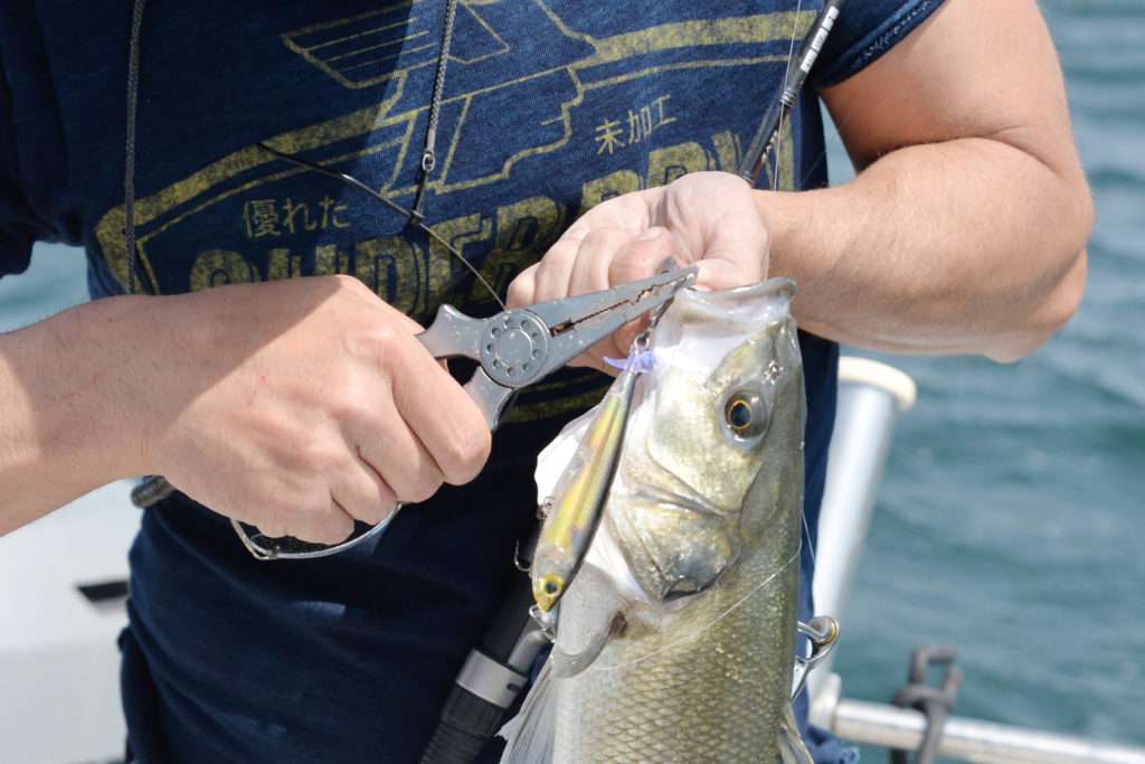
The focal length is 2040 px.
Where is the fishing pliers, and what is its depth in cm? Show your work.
Pixel: (508, 364)
Endpoints: (246, 546), (696, 272)
Size in the image = √((696 − 246)² + (546 − 272)²) = 527 px
True size ≈ 17.5 cm
Depth = focal length × true size ÷ size in the image = 2040 × 17.5 ÷ 527 = 67.7 cm
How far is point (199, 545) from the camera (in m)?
0.829
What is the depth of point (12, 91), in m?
0.721
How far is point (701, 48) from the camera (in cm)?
80.0
